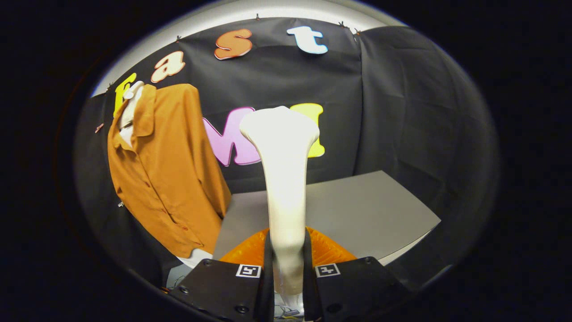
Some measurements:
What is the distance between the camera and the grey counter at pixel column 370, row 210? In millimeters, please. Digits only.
306
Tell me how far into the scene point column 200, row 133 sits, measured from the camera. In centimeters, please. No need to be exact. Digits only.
26
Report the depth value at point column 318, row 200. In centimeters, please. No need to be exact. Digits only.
38
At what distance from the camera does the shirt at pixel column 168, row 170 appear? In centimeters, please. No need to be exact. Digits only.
25
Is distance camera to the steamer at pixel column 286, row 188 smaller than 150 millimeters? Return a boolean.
True
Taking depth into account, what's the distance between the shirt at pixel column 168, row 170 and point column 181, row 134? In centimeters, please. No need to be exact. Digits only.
10
